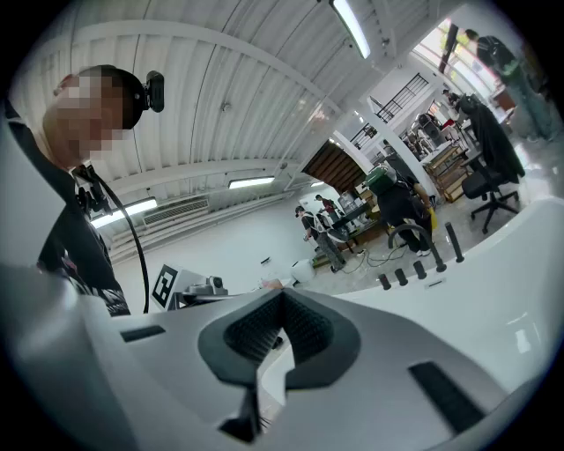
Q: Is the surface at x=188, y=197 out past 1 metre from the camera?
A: yes
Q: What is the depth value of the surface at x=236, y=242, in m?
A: about 3.086 metres
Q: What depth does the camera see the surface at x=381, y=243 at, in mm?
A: about 2036 millimetres
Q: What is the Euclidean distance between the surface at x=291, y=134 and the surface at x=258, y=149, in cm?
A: about 71.7 centimetres
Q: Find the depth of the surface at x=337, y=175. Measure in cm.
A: about 353.2 centimetres
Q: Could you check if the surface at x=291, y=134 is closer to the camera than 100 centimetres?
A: no
